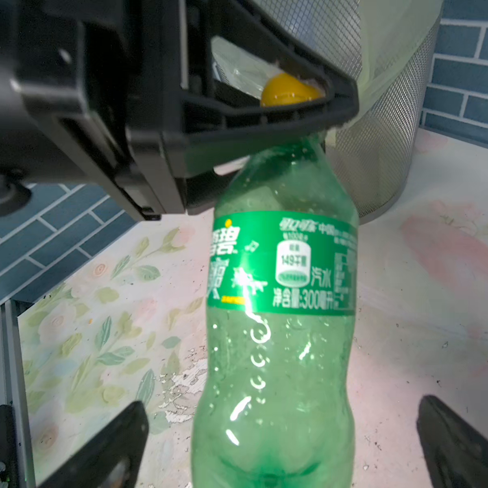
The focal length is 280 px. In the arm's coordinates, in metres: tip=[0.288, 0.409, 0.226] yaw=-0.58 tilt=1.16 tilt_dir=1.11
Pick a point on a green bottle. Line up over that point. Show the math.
Green bottle: at (271, 227)
Going straight down, the gripper lands at: (334, 462)
Offset right in the picture ≈ 0.008 m (as if seen from straight overhead; perspective puts the point's pixel left of the landing spot)
Offset up in the picture ≈ 0.047 m
Picture right, in the arm's axes = (cos(yaw), sin(yaw)) = (cos(-0.58), sin(-0.58)) = (0.836, -0.548)
Picture up, in the arm's axes = (-sin(yaw), cos(yaw)) = (0.548, 0.836)
Move = offset right · picture right + offset up · picture up = 0.008 · (0.836, -0.548) + 0.047 · (0.548, 0.836) = (0.032, 0.035) m
Goal = tip + move = (0.288, 0.409) + (0.032, 0.035) = (0.320, 0.444) m
Distance to move = √(0.032² + 0.035²) = 0.047 m
Lined up before moving (within 0.02 m)? 0.047 ≥ 0.02, so no
